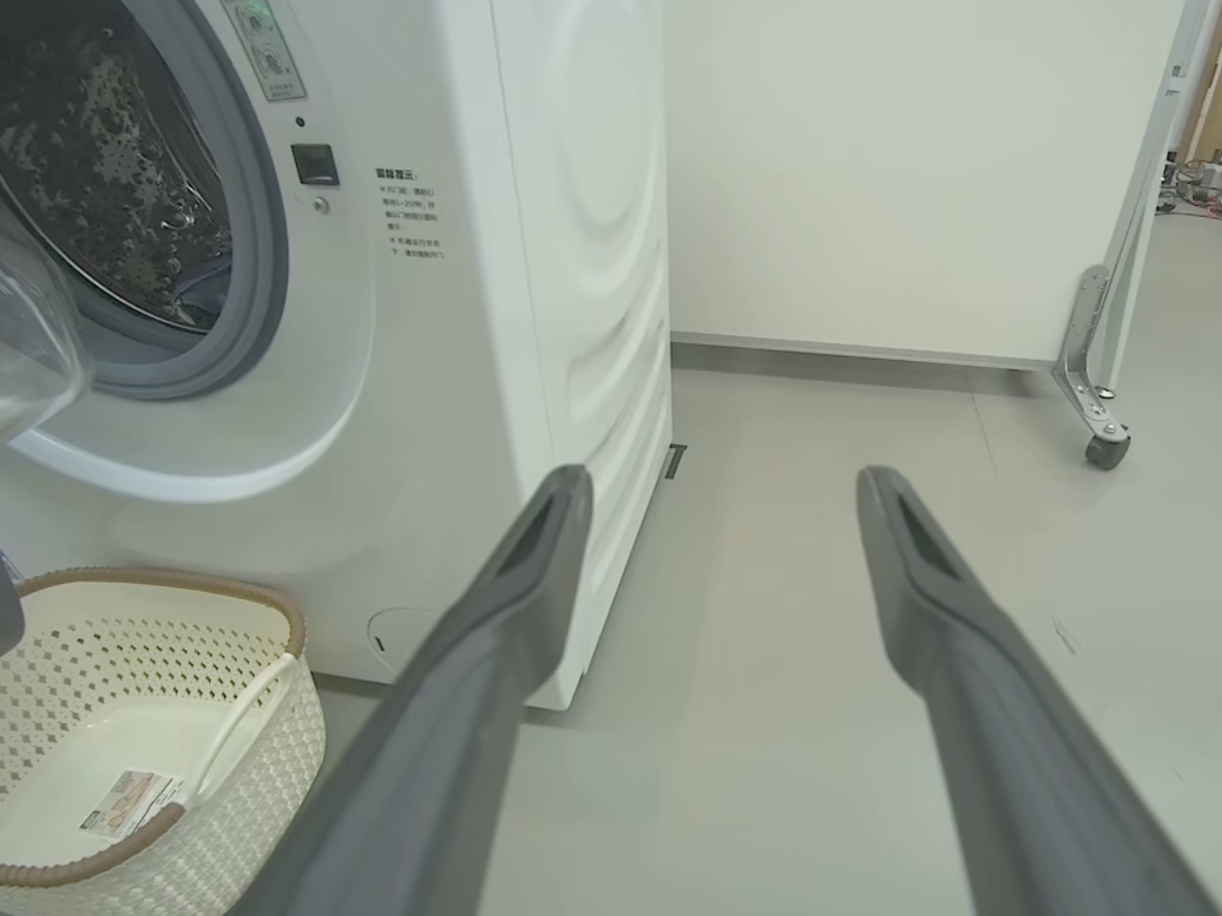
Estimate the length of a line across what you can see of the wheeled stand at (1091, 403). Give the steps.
True size ≈ 26.9 cm
Edges: (1078, 290), (1099, 468)
Apparent size = √((1099 - 1078)² + (468 - 290)²) = 179 px
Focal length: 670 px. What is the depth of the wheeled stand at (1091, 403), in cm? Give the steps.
Depth = focal length · true size / apparent size = 670 · 26.9 / 179 = 100.7 cm
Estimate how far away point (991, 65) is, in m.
0.840
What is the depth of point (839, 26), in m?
0.832
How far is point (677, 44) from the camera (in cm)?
86.2
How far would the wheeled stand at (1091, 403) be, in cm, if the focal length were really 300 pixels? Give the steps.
Depth = focal length · true size / apparent size = 300 · 26.9 / 179 = 45.1 cm
